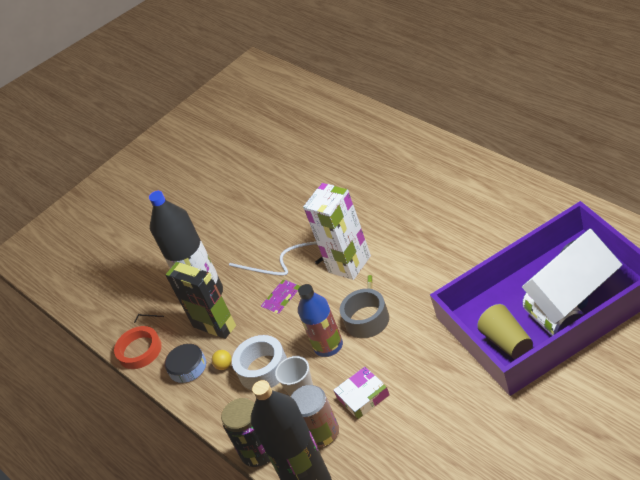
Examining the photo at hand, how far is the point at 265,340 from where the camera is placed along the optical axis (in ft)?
8.040

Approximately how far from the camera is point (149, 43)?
506.4 centimetres

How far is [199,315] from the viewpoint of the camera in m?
2.535

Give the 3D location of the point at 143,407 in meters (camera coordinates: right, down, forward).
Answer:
(-0.544, 0.516, 3.626)

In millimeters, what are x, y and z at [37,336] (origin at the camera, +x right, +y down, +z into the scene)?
(-955, 326, 3975)

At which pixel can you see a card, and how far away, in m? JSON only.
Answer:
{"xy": [280, 296], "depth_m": 2.594}

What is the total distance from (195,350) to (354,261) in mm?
392

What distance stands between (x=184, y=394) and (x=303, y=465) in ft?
1.462

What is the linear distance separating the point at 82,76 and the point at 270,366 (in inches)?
115.82

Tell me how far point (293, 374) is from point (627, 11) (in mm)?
2549

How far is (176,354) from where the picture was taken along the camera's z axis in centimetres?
250.9

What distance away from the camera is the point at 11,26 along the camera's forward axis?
5027 mm

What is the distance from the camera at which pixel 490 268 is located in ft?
7.914

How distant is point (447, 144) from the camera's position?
2.797 metres

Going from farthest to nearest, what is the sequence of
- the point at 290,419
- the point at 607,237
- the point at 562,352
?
the point at 607,237 > the point at 562,352 > the point at 290,419

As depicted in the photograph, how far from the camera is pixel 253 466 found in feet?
7.496

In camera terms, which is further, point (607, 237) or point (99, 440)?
point (99, 440)
